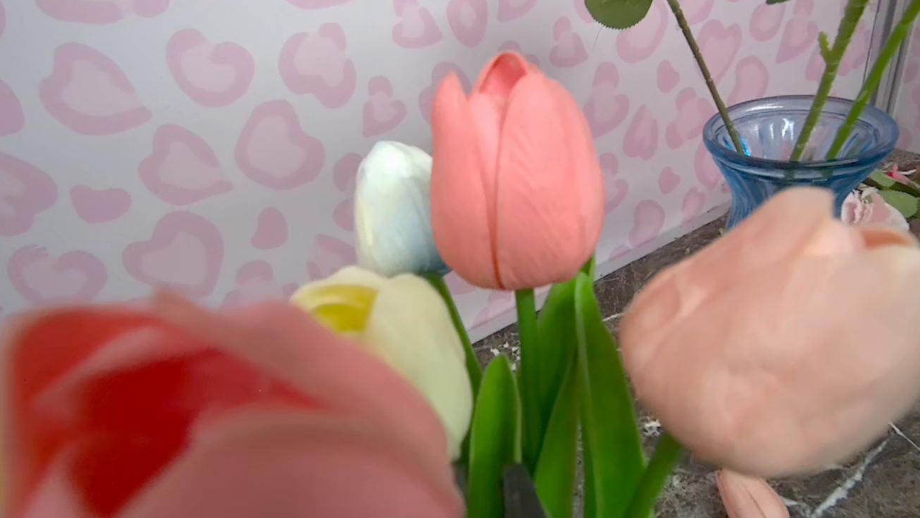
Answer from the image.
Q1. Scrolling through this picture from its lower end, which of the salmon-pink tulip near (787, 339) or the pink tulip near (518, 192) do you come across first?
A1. the salmon-pink tulip

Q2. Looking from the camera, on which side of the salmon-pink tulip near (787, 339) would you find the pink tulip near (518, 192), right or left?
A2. left

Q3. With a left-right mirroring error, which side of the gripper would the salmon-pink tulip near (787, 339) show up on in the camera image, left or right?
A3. left

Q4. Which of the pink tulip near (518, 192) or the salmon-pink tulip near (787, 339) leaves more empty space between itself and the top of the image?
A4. the salmon-pink tulip

